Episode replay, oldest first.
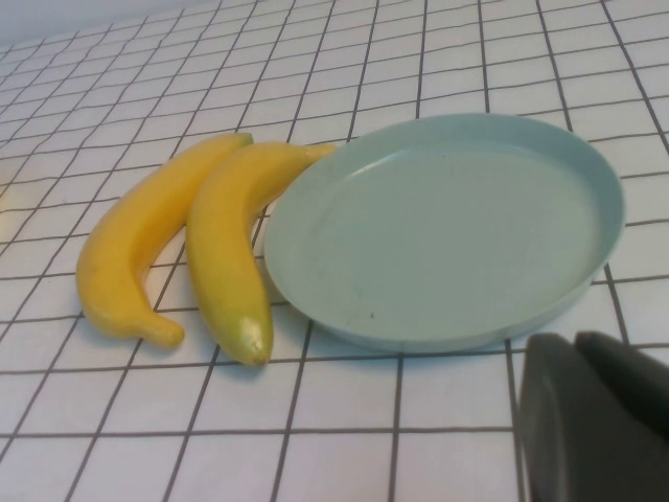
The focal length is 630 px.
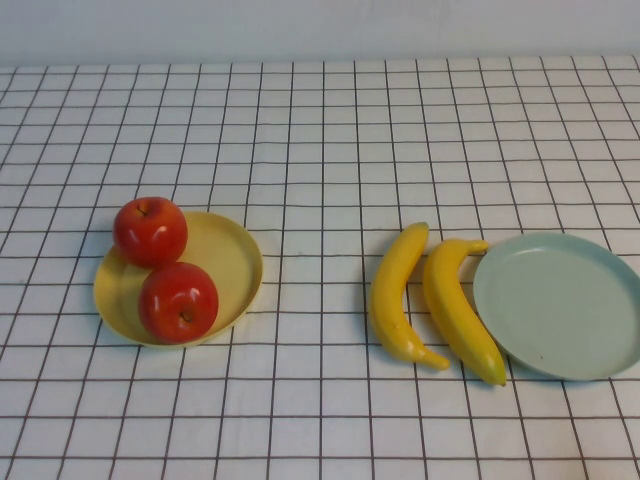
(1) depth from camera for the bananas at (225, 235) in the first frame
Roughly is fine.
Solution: About 33 cm from the camera.
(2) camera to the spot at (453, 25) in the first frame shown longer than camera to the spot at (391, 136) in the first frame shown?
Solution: Yes
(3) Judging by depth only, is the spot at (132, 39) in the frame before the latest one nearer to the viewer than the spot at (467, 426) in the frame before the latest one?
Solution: No
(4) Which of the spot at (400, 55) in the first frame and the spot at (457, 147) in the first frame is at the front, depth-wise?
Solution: The closer one is the spot at (457, 147) in the first frame.
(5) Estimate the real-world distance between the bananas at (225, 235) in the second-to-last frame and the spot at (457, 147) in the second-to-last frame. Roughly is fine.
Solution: About 15 cm.
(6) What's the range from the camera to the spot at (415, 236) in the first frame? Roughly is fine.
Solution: 33 cm.
